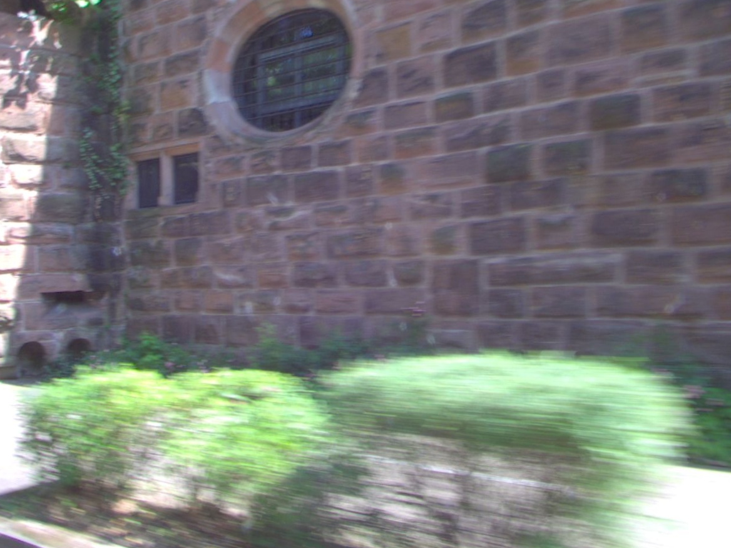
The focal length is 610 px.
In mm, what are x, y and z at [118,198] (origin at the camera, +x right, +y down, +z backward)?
(-4209, -1229, -10351)

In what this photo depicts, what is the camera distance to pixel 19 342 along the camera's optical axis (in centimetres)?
934

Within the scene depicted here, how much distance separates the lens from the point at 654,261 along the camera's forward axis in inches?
257

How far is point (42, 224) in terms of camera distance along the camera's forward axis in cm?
959

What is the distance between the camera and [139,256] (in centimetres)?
1026

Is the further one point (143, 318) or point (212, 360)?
point (143, 318)

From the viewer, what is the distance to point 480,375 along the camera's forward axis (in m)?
7.18

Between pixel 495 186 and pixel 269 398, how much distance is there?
3611 millimetres

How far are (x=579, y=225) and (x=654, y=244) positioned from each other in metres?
0.76

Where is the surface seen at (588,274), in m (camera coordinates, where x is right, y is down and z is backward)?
(2.43, 0.01, -6.81)

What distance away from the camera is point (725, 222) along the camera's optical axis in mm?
6248

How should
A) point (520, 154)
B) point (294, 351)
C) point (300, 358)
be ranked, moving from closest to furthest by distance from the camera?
point (520, 154)
point (300, 358)
point (294, 351)

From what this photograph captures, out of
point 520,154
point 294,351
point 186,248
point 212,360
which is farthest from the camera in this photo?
point 186,248

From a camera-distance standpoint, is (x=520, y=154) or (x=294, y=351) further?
(x=294, y=351)

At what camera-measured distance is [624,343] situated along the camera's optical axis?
6448mm

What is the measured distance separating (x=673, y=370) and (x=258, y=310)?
5607 mm

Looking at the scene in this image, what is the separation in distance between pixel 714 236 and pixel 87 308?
29.9 ft

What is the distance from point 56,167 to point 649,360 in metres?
8.90

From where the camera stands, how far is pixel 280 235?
8882 mm

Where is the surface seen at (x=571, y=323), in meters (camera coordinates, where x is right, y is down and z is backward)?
(2.29, 0.54, -6.93)

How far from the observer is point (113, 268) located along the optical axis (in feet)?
33.6

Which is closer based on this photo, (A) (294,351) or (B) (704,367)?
(B) (704,367)

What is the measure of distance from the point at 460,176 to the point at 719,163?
2669 mm
